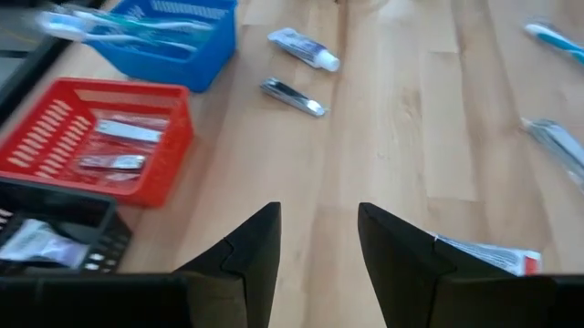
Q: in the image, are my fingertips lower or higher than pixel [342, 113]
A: Lower.
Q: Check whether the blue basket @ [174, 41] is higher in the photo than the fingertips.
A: Yes.
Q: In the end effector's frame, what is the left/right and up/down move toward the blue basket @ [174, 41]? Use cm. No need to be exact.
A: Left by 16 centimetres and up by 8 centimetres.
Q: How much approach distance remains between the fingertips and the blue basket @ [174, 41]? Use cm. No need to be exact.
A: About 30 centimetres.
